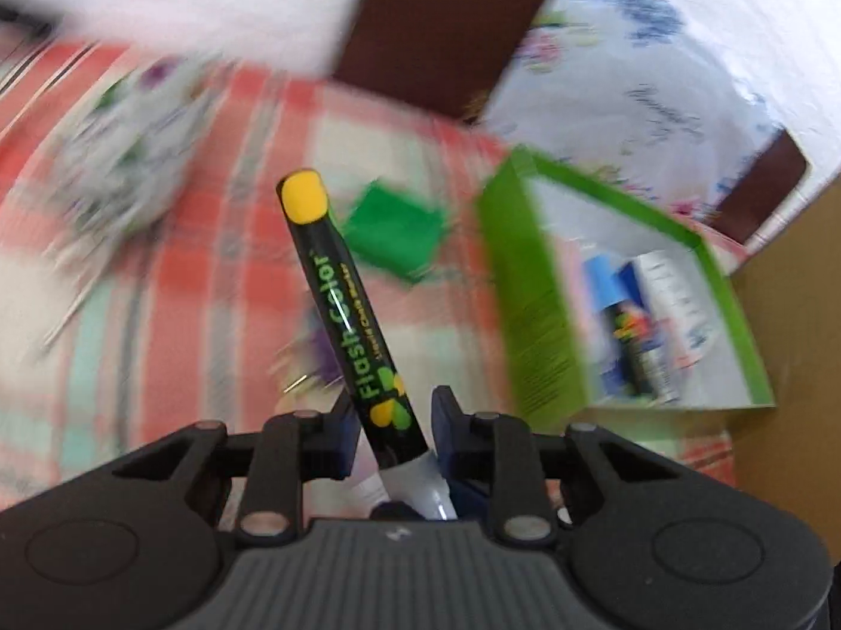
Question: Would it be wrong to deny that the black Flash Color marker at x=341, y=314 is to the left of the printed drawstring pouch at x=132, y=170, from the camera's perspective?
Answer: no

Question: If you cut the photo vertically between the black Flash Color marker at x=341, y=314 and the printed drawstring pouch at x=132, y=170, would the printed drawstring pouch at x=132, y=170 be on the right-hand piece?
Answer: no

